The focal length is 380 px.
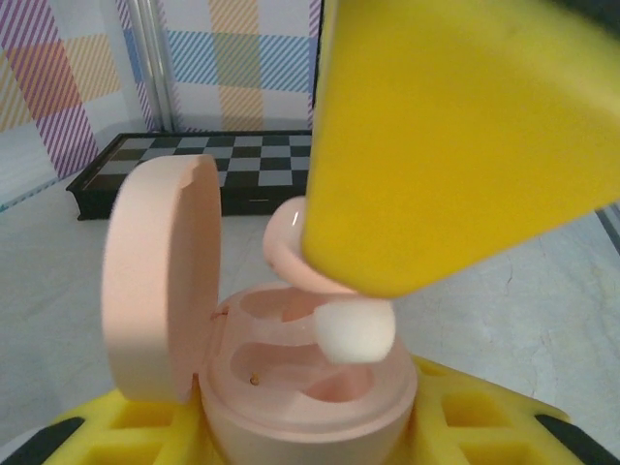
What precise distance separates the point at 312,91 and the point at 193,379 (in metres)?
0.649

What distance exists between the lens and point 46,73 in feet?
1.716

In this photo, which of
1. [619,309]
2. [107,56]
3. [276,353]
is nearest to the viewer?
[276,353]

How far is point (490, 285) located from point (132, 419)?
0.366 m

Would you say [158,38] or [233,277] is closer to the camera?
[233,277]

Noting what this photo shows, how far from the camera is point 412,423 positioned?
0.061 m

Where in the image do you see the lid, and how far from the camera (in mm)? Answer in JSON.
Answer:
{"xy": [159, 281], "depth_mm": 45}

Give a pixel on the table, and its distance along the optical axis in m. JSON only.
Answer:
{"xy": [542, 281], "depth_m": 0.368}

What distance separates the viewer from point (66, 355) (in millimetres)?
294

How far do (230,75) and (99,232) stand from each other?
393 millimetres

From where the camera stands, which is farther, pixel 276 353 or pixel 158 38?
pixel 158 38

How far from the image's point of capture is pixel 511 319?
0.328 m

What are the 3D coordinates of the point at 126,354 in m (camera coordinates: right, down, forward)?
(-0.022, 0.015, 0.048)

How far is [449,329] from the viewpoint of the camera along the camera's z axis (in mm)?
318

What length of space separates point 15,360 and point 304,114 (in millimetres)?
545

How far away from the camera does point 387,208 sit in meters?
0.039

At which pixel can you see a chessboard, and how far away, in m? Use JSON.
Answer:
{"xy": [247, 167], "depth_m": 0.482}

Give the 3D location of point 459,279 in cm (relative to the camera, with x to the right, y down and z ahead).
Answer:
(15.1, 4.5, 37.0)

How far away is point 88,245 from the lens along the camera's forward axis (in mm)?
412

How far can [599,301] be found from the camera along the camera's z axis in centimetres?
34.6
